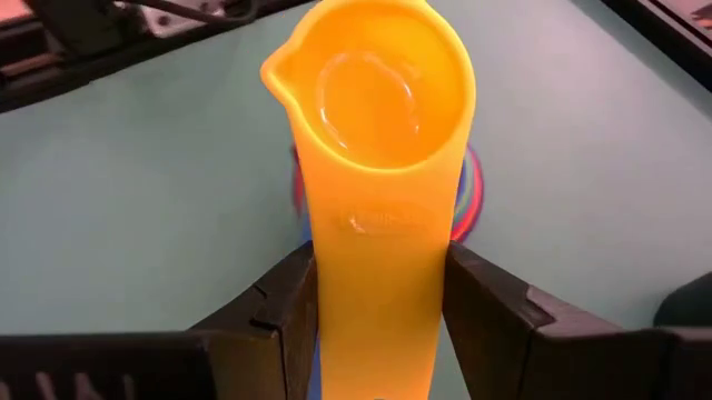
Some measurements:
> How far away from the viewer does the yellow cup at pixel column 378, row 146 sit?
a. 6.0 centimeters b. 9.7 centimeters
b
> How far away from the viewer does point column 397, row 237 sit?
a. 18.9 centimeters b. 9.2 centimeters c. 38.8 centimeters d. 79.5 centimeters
b
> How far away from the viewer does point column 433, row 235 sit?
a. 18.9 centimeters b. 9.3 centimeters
b
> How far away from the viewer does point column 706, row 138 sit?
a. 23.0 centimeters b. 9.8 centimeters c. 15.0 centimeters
a
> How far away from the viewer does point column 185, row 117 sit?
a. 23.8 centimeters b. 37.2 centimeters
a
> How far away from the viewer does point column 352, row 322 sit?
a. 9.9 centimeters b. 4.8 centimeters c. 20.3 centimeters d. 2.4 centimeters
a
